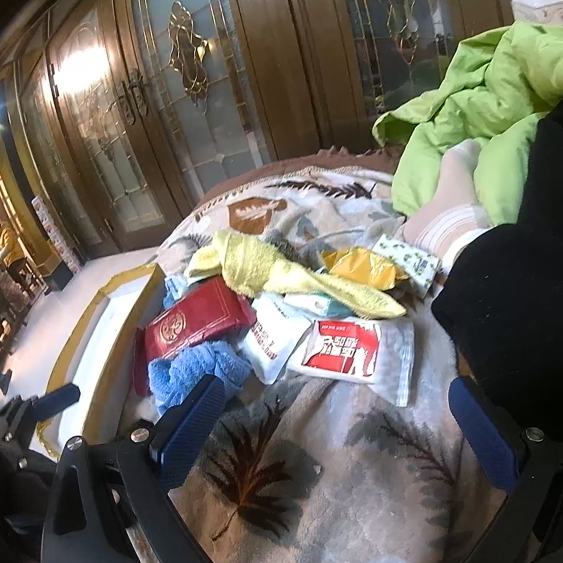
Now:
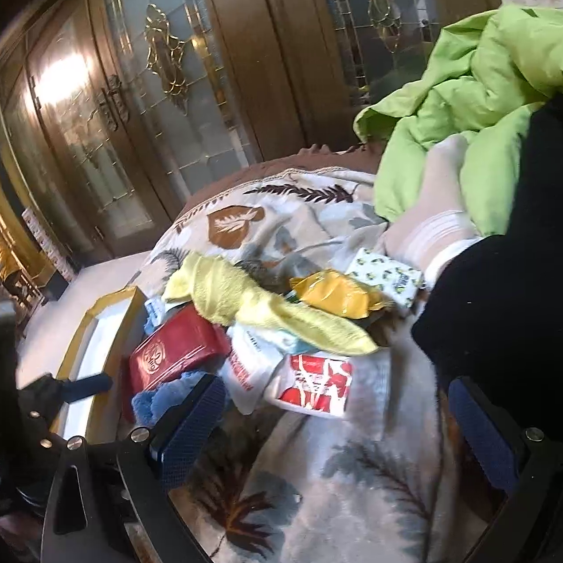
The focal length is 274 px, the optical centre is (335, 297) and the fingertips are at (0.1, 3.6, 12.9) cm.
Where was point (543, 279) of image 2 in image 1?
[551, 257]
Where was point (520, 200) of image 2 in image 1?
[528, 197]
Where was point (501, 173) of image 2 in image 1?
[511, 172]
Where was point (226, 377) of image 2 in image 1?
[248, 349]
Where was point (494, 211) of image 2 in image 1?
[505, 206]
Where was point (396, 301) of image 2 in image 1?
[416, 281]
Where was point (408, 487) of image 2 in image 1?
[431, 455]
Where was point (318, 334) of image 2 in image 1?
[350, 298]
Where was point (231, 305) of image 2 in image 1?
[261, 275]
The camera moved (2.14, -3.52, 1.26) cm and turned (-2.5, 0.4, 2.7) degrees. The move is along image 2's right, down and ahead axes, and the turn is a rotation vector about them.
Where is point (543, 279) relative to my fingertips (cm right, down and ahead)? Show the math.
Match in image 1: (551, 257)
Lens distortion: too large to triangulate
Estimated depth ≈ 15.2 cm
Right of the camera ≈ 14.7 cm
Down from the camera ≈ -1.3 cm
Offset = (right, down, depth) - fingertips = (14.7, -1.3, 15.2) - (0.1, 3.6, 12.9) = (14.6, -4.9, 2.3) cm
Would closing now pinch that exact spot? no
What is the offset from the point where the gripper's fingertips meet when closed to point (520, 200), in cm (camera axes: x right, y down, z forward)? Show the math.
Match in image 1: (528, 197)
Lens distortion: too large to triangulate
Estimated depth ≈ 21.4 cm
Right of the camera ≈ 18.5 cm
Down from the camera ≈ -9.7 cm
Offset = (right, down, depth) - fingertips = (18.5, -9.7, 21.4) - (0.1, 3.6, 12.9) = (18.4, -13.3, 8.5) cm
Would closing now pinch that exact spot? no
